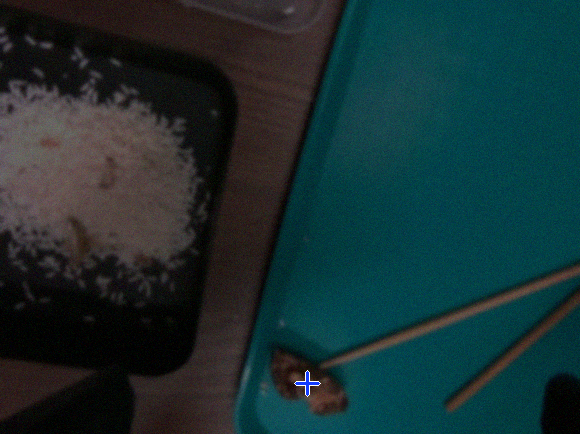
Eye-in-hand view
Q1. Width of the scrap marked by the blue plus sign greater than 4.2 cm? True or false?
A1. false

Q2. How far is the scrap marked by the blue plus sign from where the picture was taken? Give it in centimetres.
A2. 29.7

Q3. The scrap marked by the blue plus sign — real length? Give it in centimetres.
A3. 6.3

